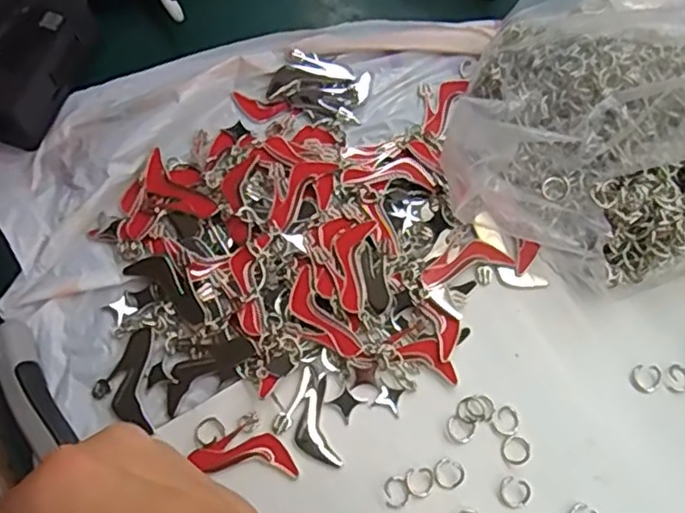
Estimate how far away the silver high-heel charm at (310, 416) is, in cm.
28.7
